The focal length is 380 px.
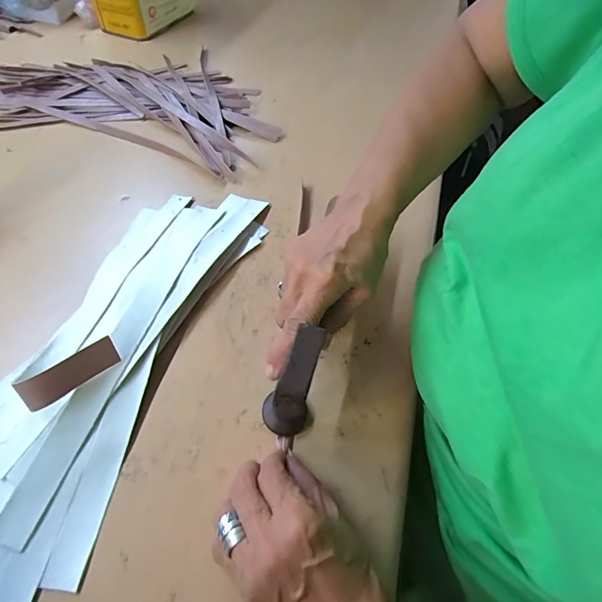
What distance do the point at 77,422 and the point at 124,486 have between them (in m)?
0.056

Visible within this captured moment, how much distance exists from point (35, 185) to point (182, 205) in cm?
18.1

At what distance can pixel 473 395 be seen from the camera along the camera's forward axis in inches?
9.10

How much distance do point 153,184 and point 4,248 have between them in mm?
165

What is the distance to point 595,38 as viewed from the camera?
0.726ft

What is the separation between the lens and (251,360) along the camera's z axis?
0.318 m

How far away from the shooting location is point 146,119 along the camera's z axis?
479 mm

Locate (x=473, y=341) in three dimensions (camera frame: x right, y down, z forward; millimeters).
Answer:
(102, 23, 238)

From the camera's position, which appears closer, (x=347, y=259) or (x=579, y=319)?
(x=579, y=319)

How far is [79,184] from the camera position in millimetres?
421

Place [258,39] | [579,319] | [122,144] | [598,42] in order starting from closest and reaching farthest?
[579,319]
[598,42]
[122,144]
[258,39]

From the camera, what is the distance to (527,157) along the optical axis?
0.204m

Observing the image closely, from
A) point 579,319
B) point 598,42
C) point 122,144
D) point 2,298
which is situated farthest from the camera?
point 122,144

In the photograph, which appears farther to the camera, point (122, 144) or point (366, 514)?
point (122, 144)

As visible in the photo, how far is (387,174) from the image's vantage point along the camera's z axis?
0.284 m

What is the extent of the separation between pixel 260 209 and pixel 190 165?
4.54 inches

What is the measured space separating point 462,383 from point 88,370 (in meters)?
0.255

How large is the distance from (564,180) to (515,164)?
31 millimetres

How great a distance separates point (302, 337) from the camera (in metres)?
0.232

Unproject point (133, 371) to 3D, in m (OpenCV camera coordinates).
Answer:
(-0.131, 0.054, 0.293)

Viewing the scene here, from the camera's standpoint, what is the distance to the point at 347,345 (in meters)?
0.331

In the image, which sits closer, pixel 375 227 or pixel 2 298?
pixel 375 227

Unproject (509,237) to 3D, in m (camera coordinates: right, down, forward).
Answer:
(0.111, -0.035, 0.209)
